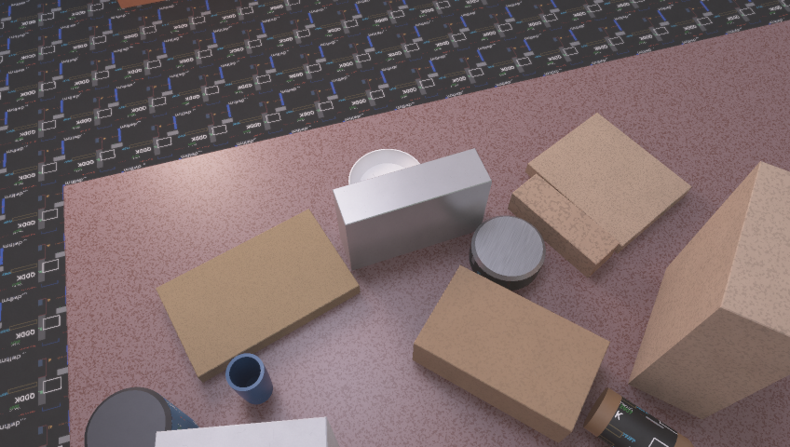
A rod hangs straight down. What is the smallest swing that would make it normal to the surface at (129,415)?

0 deg.

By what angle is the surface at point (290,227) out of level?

0 deg.

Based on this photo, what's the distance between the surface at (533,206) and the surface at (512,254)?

7 cm.

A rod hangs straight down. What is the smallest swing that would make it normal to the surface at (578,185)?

0 deg.

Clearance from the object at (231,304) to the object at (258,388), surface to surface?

2 cm.

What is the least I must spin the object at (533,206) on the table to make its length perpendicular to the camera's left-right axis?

41 deg.

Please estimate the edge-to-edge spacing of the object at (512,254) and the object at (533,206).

1 cm.

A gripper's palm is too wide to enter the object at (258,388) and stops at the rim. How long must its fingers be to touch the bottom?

6 cm.

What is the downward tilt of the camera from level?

60 deg.

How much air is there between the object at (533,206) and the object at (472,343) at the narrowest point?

9 cm.

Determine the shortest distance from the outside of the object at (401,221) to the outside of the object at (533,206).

4 cm.

